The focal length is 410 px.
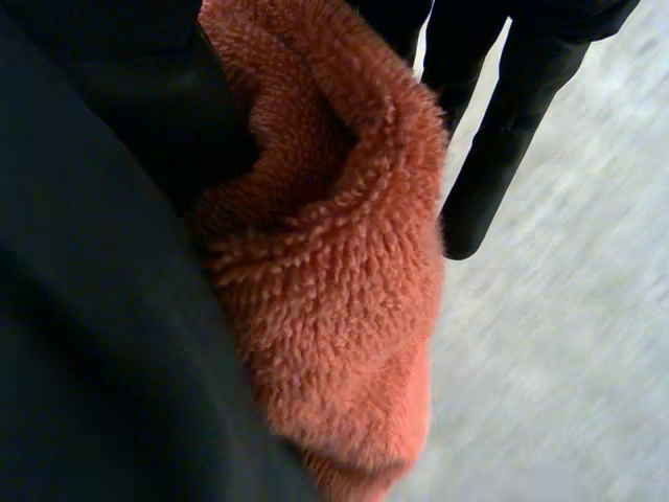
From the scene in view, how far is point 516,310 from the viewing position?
0.51 m

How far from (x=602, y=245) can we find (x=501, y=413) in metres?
0.26

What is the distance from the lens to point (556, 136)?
558 millimetres

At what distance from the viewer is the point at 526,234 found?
530 mm

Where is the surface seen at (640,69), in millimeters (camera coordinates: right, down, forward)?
(443, -255, 585)

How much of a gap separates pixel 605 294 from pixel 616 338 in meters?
0.06

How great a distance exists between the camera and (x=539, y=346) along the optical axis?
0.51 meters

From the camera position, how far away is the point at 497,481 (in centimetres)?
47.5

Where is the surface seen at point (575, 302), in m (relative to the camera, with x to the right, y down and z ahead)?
(0.310, 0.070, 0.518)

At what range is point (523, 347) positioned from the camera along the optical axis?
0.50 meters

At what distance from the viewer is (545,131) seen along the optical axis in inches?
21.95

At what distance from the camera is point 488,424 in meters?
0.49

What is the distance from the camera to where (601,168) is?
55.3cm

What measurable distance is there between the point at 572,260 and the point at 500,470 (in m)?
0.27

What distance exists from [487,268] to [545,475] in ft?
0.82

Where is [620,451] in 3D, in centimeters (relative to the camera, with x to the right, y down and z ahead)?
(34.7, 24.4, 48.9)

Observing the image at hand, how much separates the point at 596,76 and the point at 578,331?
1.178 feet

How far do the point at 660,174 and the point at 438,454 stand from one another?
47.7 centimetres
